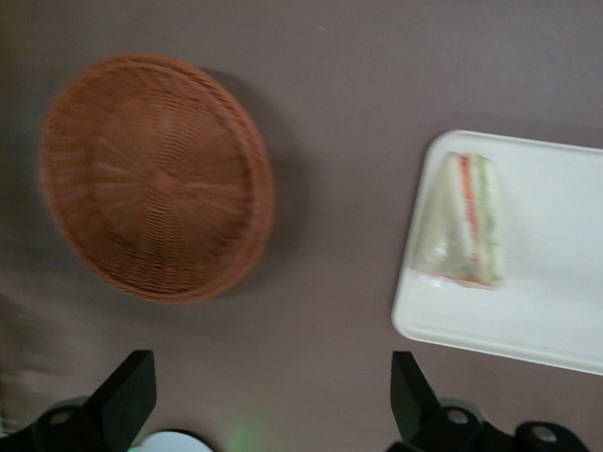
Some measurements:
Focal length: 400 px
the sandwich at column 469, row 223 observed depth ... 46 cm
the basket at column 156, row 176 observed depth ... 51 cm
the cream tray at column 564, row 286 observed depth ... 47 cm
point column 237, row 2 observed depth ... 44 cm
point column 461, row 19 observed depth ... 41 cm
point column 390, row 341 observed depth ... 53 cm
